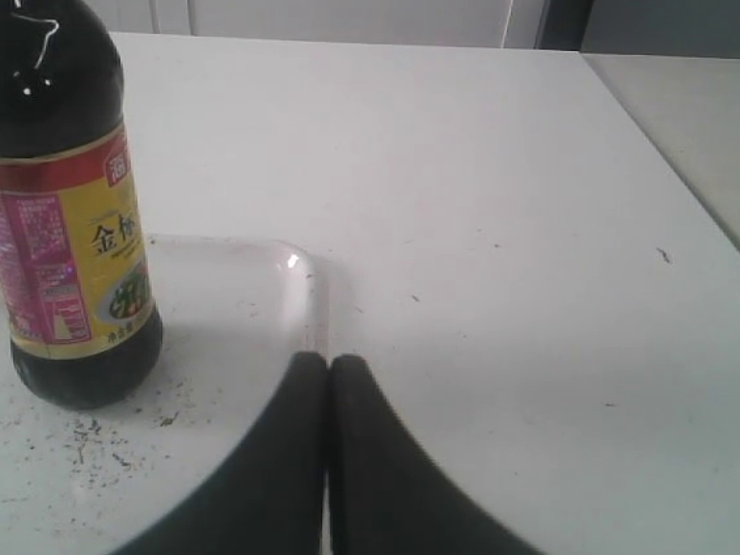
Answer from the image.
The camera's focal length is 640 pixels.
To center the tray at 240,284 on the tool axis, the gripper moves 0.048 m left and 0.087 m down.
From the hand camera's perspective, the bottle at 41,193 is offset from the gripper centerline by 0.004 m up.
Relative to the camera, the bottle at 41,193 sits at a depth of 0.230 m.
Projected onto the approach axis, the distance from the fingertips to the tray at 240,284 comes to 0.237 m.
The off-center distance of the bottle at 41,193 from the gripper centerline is 0.100 m left.
